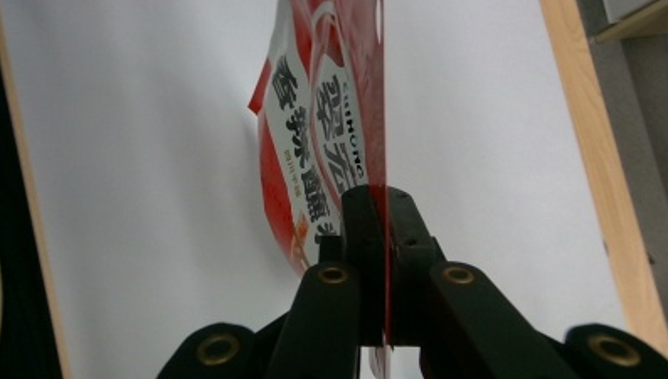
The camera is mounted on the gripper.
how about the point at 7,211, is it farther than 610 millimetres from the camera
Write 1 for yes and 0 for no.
0
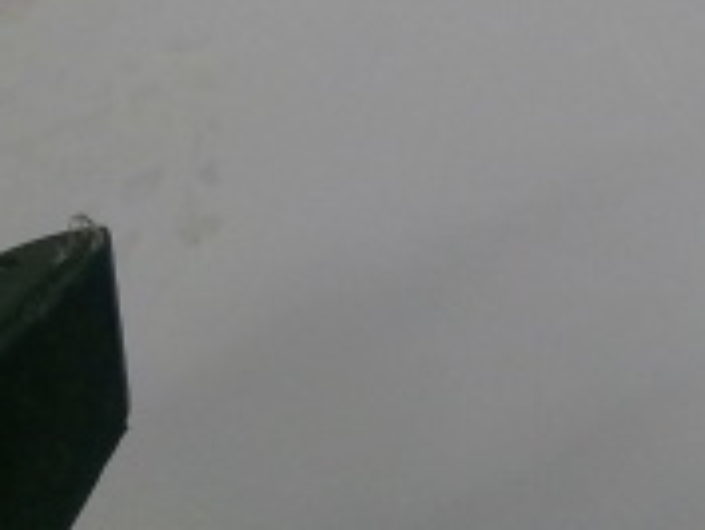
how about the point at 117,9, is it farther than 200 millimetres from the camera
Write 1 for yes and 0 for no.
1
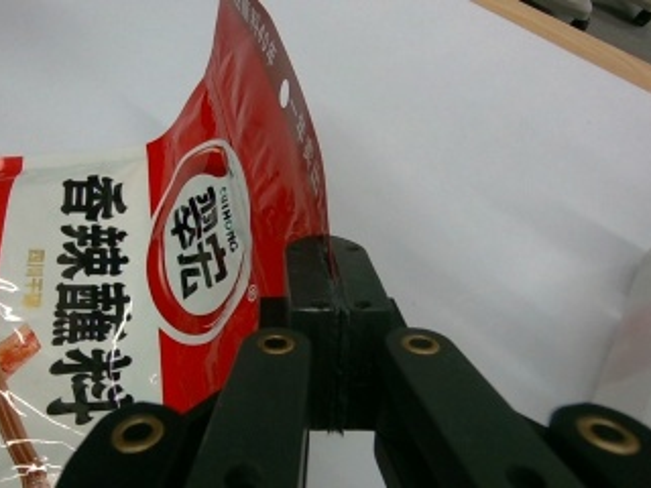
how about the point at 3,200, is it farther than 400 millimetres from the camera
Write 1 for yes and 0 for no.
0
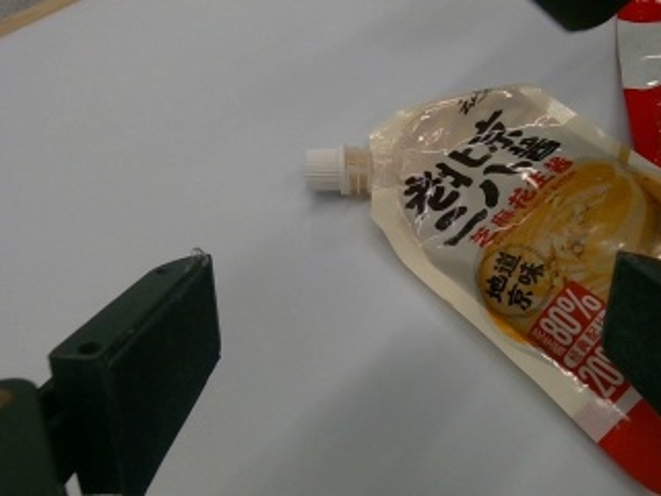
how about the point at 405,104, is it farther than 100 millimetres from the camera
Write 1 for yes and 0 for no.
1
